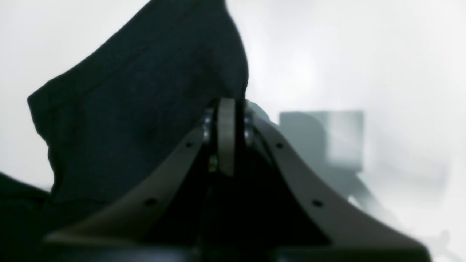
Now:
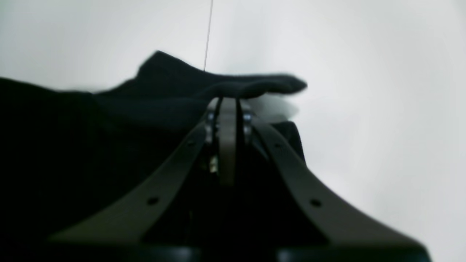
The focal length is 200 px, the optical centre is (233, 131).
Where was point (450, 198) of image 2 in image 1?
out of view
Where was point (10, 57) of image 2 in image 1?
out of view
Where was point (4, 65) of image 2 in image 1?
out of view
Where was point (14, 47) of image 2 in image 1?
out of view
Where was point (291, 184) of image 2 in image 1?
on the gripper
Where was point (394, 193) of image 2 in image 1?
out of view
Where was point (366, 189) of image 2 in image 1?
out of view
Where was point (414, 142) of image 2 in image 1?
out of view
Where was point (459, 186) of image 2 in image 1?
out of view
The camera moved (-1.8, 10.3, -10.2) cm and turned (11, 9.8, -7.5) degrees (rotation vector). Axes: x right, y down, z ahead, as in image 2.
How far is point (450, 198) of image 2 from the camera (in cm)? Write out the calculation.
Match in image 1: out of view, so can't triangulate
Depth by eye ≈ 20.4 cm
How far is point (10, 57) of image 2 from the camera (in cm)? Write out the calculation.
Match in image 1: out of view, so can't triangulate
Depth by eye ≈ 27.6 cm
